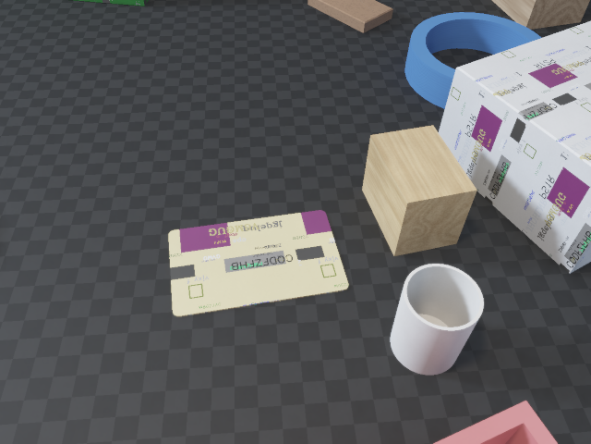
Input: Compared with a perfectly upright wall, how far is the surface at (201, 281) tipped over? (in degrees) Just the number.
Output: 90
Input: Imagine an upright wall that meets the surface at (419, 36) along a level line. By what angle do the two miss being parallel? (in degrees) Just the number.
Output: 90
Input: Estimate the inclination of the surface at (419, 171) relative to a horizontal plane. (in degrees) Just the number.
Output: 0
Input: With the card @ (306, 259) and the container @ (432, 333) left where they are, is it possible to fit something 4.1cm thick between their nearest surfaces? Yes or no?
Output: No
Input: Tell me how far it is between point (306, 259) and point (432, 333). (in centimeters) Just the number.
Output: 8.5
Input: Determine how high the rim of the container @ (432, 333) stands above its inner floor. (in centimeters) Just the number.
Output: 3.7
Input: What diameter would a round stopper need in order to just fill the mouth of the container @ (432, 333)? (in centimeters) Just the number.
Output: 2.9
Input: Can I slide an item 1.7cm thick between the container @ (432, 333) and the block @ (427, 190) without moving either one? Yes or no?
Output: Yes
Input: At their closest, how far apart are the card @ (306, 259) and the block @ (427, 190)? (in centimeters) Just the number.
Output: 2.6
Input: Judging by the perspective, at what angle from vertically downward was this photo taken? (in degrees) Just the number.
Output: 42
